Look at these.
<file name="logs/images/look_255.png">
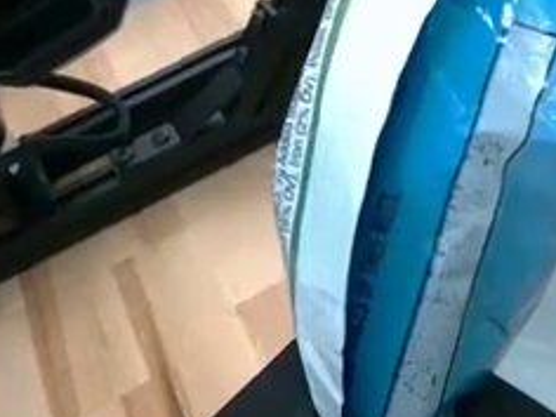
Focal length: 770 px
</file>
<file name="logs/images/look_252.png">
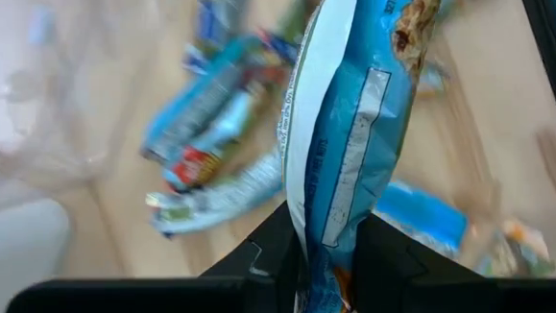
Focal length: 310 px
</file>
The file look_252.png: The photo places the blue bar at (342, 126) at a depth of 7.0 cm.
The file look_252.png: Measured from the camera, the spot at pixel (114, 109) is 26.5 cm away.
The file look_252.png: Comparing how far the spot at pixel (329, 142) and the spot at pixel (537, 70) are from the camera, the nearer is the spot at pixel (329, 142).
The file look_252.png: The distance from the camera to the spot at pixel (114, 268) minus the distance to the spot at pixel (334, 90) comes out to 19.7 cm.
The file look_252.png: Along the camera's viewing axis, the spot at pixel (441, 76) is 21.7 cm out.
